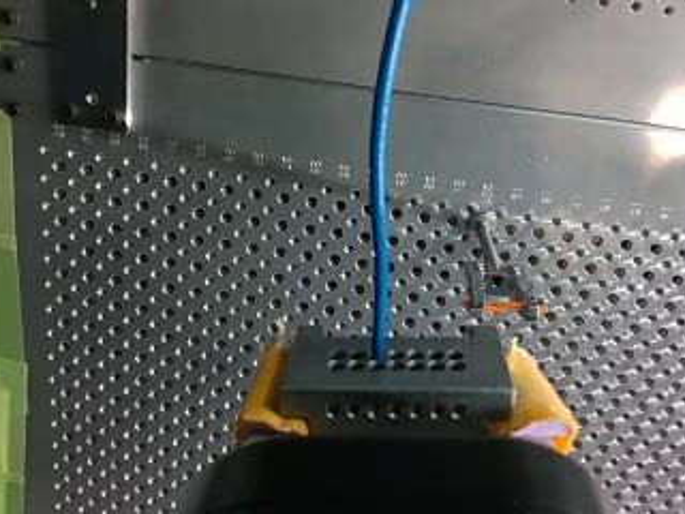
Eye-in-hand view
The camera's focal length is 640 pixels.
The distance from the camera to the spot at column 133, row 367 is 0.511 metres.
The spot at column 105, row 43 and the spot at column 43, row 273 sit about 0.175 metres from each other.
The spot at column 43, row 273 sits 0.497 metres from the camera.
The spot at column 204, row 91 has a depth from the camera of 0.443 metres.
The spot at column 105, row 43 lies at roughly 0.438 metres from the camera.
The spot at column 585, row 234 is at a depth of 0.435 metres.
A string stretched from the spot at column 671, row 76 to the spot at column 204, row 91 would measure 0.303 metres.
